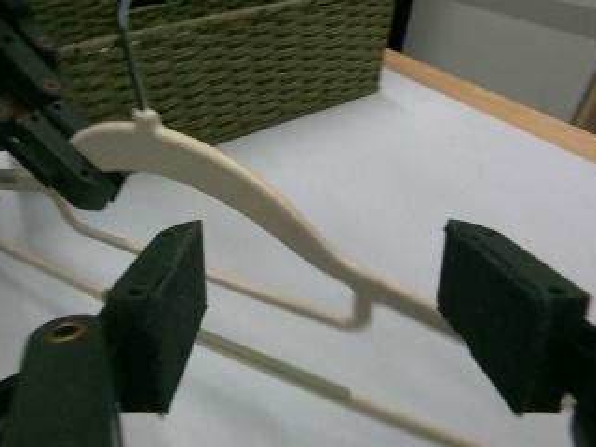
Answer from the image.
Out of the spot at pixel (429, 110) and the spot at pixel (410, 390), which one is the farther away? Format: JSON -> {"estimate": "spot at pixel (429, 110)"}
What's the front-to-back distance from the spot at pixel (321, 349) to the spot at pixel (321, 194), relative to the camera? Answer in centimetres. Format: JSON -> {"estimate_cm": 10.9}
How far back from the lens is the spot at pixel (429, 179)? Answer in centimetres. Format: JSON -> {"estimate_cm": 36.4}
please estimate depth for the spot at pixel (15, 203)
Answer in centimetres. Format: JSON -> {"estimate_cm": 34.0}
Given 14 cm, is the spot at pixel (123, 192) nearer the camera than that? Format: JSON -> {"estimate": false}
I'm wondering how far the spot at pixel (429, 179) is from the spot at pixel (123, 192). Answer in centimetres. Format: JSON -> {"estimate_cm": 27.1}
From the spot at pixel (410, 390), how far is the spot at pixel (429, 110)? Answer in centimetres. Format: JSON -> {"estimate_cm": 33.3}
